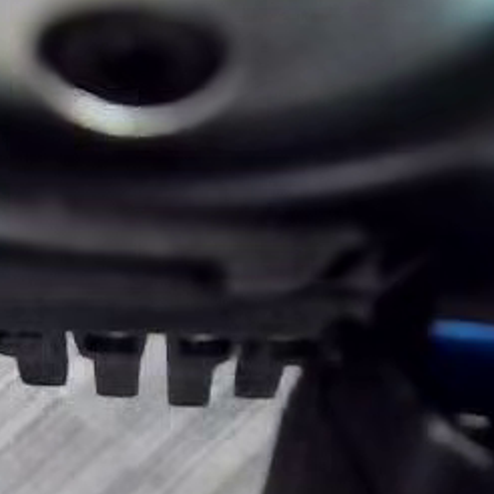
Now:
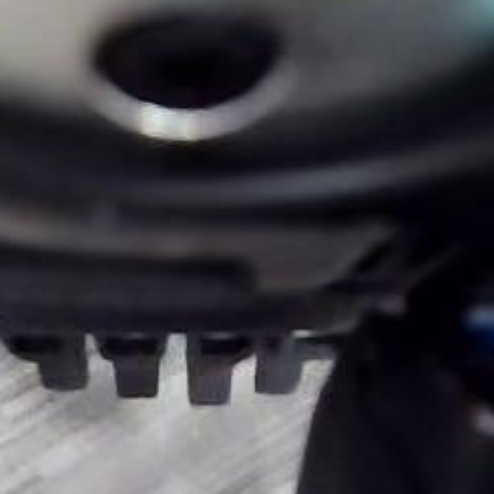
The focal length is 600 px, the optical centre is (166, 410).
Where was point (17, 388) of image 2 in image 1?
hidden
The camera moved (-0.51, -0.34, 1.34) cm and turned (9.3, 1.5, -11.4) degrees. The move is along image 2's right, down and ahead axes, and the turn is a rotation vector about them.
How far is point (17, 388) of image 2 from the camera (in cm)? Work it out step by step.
Match in image 1: hidden, so can't triangulate
Depth ≈ 56.1 cm
